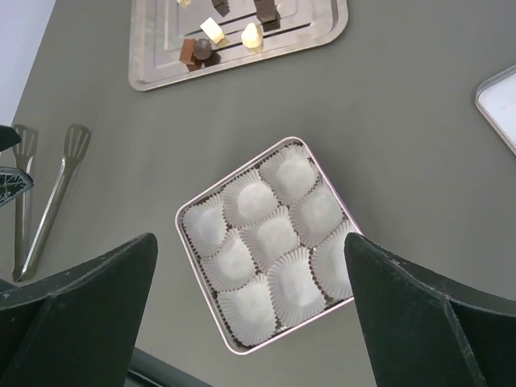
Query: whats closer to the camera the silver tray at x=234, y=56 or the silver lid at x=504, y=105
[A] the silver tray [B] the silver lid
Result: B
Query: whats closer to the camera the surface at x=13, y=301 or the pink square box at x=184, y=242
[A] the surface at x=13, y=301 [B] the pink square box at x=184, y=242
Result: A
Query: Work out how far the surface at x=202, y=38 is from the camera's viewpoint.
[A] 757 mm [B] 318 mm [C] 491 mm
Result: C
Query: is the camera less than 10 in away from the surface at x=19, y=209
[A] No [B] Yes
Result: A
